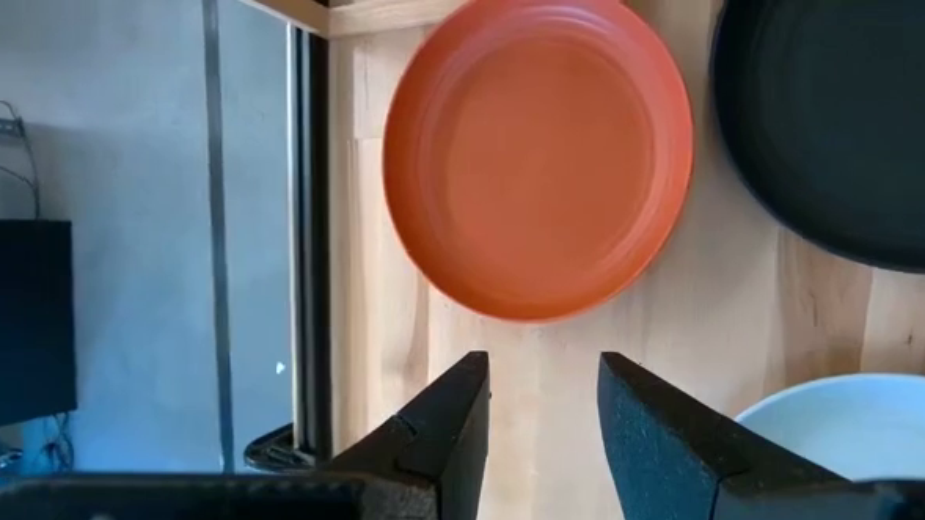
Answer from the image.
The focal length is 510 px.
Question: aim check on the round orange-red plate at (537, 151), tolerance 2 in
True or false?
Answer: True

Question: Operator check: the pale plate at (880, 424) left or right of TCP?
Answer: Right

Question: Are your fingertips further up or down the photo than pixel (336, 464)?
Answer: Up

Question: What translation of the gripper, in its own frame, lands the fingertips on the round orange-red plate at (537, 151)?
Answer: Right: 1 cm, then up: 3 cm, then forward: 23 cm

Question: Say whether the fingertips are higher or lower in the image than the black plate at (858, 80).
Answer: Lower

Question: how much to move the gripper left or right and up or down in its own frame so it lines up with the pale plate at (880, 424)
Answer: Right: 18 cm, then down: 10 cm

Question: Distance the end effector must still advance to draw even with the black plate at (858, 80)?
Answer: 17 cm

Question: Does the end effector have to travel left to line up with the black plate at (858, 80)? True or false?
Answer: False

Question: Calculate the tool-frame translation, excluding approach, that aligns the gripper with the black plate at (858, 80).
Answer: Right: 16 cm, then up: 7 cm

